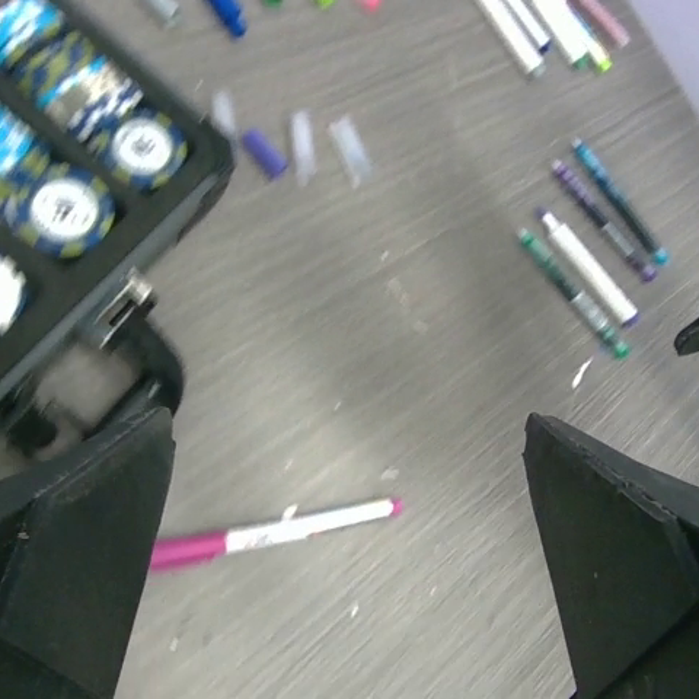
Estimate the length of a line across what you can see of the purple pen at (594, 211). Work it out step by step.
Real size ≈ 11.9 cm
Edges: (552, 162), (651, 278)
Size in pixels = √((651 − 552)² + (278 − 162)²) = 153 px
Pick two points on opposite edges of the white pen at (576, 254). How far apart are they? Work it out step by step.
Real size ≈ 10.7 cm
Edges: (539, 210), (632, 322)
Size in pixels = √((632 − 539)² + (322 − 210)²) = 146 px
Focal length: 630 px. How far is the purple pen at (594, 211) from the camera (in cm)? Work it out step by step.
Depth = focal length × real size / size in pixels = 630 × 11.9 / 153 = 49.0 cm
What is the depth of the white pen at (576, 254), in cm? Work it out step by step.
Depth = focal length × real size / size in pixels = 630 × 10.7 / 146 = 46.2 cm
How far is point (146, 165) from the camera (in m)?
0.303
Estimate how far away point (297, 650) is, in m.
0.324
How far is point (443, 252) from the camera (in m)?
0.421
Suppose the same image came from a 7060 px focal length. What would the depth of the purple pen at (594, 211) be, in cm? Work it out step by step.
Depth = focal length × real size / size in pixels = 7060 × 11.9 / 153 = 549.1 cm
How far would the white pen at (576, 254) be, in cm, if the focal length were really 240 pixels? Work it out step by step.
Depth = focal length × real size / size in pixels = 240 × 10.7 / 146 = 17.6 cm
